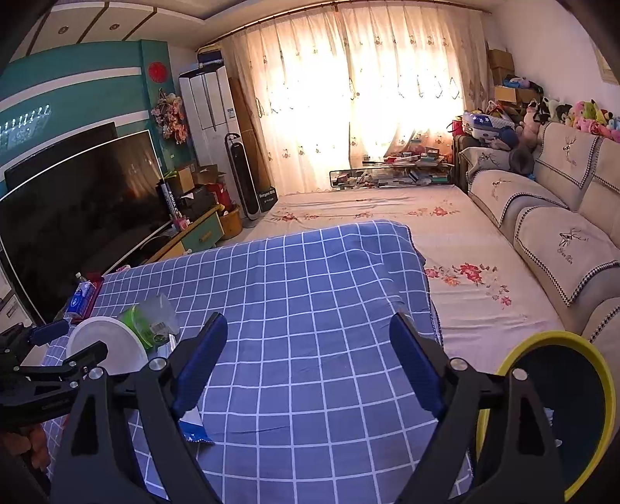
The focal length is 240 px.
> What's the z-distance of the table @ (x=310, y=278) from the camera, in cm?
28.0
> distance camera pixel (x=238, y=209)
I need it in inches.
90.4
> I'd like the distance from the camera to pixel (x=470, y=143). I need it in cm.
154.7
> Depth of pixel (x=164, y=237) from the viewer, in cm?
156.6
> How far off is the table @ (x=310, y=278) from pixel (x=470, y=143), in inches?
84.1
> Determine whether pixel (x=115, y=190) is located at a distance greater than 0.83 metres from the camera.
yes
